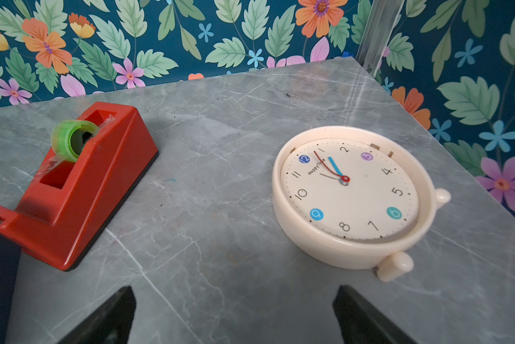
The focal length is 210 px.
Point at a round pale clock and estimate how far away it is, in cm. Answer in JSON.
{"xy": [358, 200], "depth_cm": 16.4}
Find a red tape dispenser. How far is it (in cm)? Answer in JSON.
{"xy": [74, 196], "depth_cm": 17.6}
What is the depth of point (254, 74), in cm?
38.5
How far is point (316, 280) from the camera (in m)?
0.160
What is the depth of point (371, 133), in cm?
19.3
